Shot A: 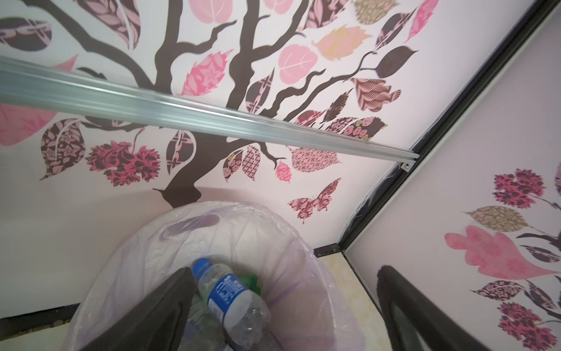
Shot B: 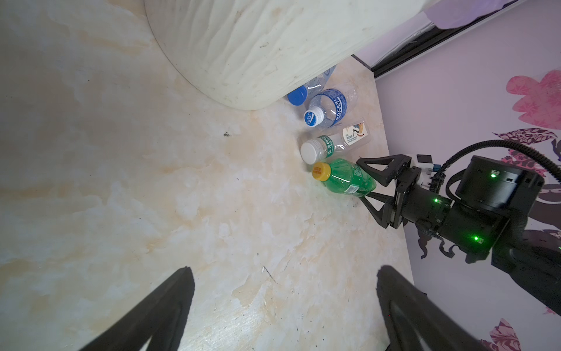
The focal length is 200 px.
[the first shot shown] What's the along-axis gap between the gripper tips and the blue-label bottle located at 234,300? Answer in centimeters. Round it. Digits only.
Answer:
12
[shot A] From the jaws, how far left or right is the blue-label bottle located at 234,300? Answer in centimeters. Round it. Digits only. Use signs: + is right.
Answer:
-7
